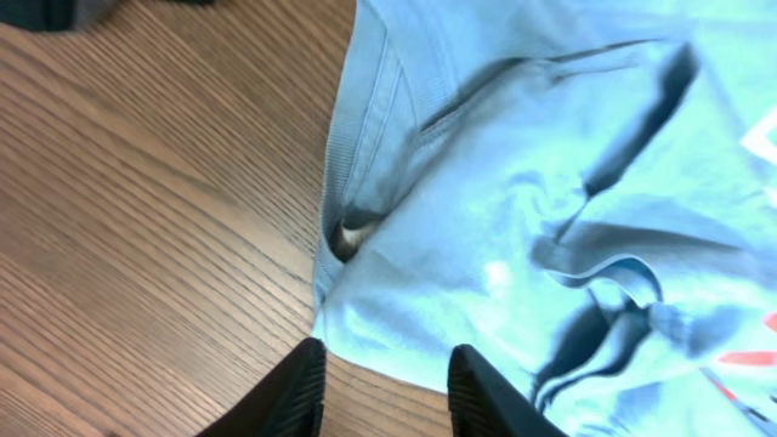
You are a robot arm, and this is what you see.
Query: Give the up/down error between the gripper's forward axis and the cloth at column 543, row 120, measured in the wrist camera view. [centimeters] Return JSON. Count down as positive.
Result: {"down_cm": -3.5}
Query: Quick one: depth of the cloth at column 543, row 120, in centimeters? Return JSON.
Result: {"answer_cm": 17.2}
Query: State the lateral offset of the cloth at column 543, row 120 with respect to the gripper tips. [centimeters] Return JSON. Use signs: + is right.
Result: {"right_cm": 6.8}
